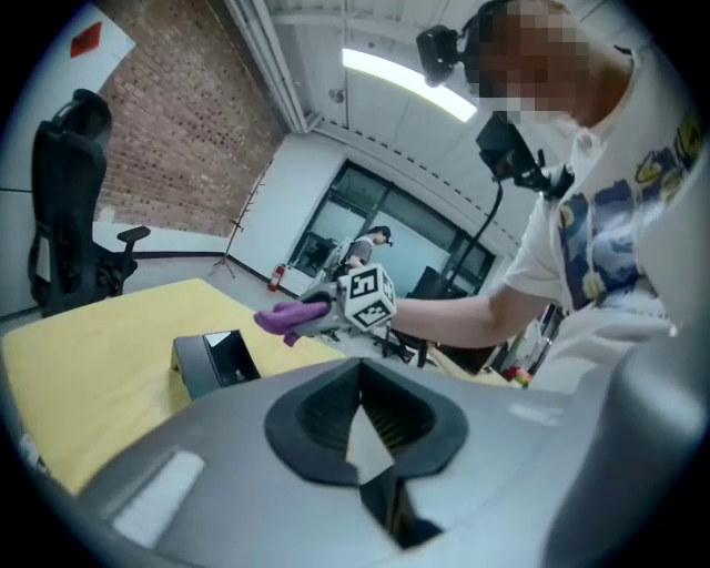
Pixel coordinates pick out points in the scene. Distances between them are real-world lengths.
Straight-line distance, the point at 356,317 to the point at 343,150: 3.00 metres.
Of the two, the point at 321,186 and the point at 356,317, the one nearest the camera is the point at 356,317.
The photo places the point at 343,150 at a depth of 2.33 metres.
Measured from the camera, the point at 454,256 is 2.86 metres away.
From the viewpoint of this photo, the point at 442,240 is 2.88 metres away.
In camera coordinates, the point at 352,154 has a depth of 2.38 metres.
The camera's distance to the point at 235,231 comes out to 1.86 metres.
